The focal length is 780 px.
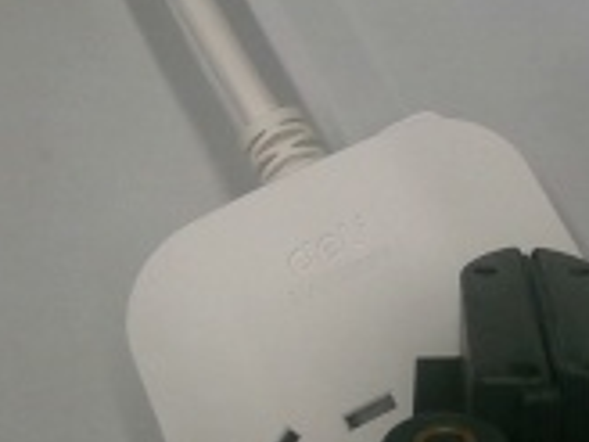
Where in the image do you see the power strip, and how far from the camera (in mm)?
(296, 357), 116 mm

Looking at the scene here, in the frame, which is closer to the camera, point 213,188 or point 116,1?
point 213,188

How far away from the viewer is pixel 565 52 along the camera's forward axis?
161 mm

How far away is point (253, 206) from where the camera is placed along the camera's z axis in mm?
126

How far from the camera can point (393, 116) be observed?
163 mm

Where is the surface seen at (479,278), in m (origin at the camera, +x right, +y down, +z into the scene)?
(0.023, 0.007, 0.094)

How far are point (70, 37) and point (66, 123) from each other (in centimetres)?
2.1

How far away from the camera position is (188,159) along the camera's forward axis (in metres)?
0.167

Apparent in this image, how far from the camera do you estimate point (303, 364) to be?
116 millimetres

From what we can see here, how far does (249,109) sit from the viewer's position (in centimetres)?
14.5

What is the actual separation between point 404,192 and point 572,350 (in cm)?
5.3

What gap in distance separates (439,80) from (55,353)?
3.67 inches

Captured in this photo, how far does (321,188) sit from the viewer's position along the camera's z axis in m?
0.125

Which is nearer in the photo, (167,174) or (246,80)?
(246,80)

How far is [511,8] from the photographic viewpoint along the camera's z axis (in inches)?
6.56

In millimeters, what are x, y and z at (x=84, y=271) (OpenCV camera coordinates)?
(-40, 10, 163)

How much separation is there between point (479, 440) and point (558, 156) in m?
0.099

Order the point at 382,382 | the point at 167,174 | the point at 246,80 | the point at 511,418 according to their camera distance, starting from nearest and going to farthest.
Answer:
the point at 511,418
the point at 382,382
the point at 246,80
the point at 167,174
